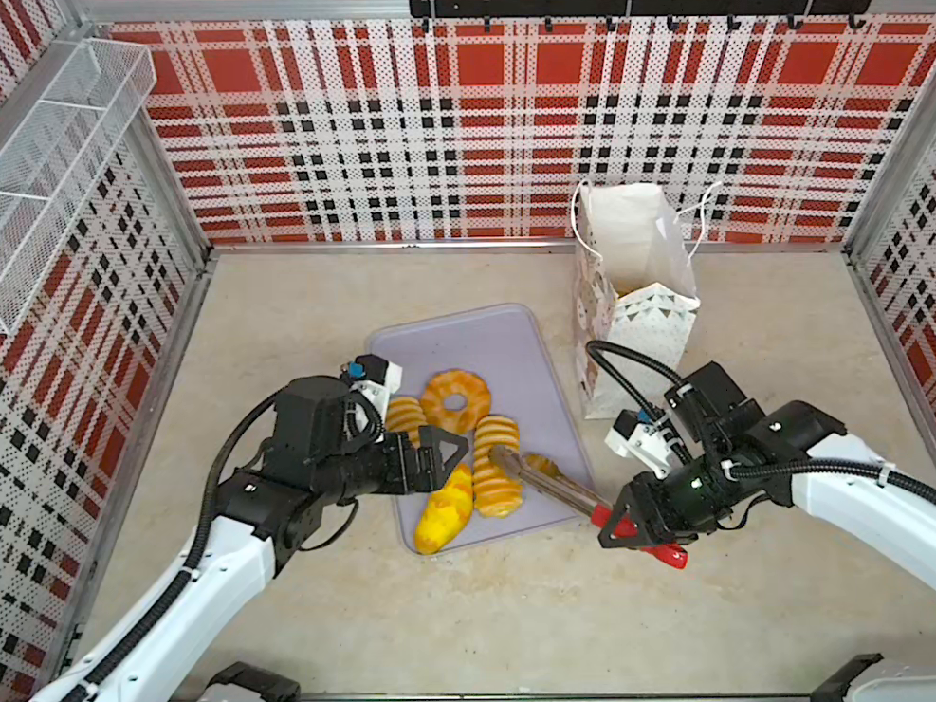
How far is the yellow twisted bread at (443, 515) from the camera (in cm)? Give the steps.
Edges: (414, 544), (472, 486)
True size ~ 10.3 cm
Size in pixels = sqrt((472 - 414)**2 + (544 - 486)**2) = 82 px
Focal length ~ 690 px
Distance = focal length * true size / size in pixels = 690 * 10.3 / 82 = 86.7 cm
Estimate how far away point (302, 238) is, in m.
1.280
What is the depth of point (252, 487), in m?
0.598
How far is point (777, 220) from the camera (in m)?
1.238
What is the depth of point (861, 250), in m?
1.240
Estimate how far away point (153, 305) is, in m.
1.134
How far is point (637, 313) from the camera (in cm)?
85.8
